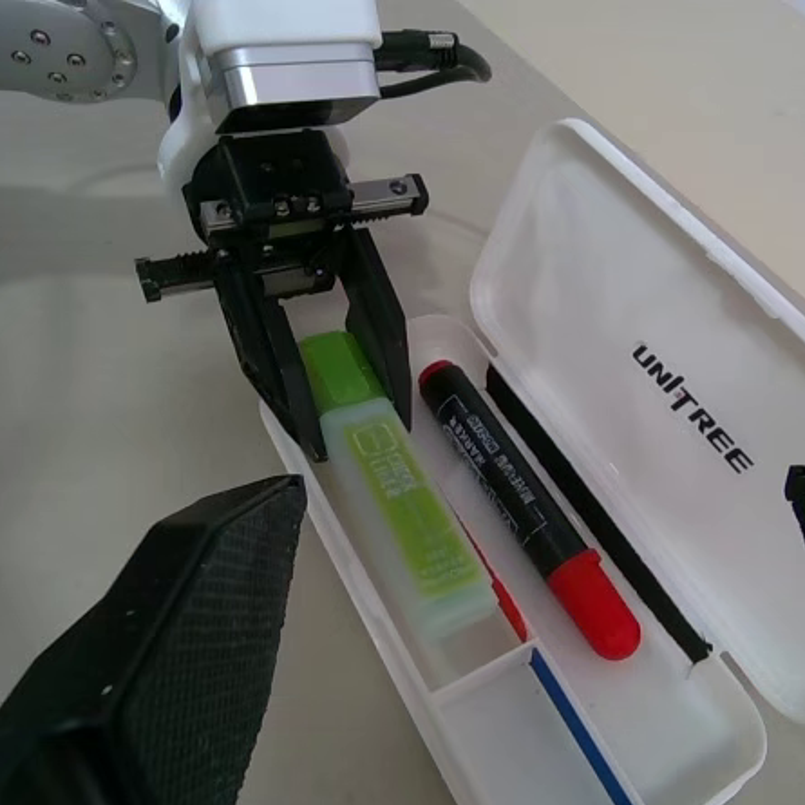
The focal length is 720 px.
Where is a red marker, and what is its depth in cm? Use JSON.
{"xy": [558, 550], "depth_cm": 23.2}
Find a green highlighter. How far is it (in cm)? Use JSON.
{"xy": [416, 547], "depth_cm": 22.0}
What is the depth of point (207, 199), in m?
0.224
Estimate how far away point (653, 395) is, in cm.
24.5
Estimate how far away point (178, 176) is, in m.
0.233
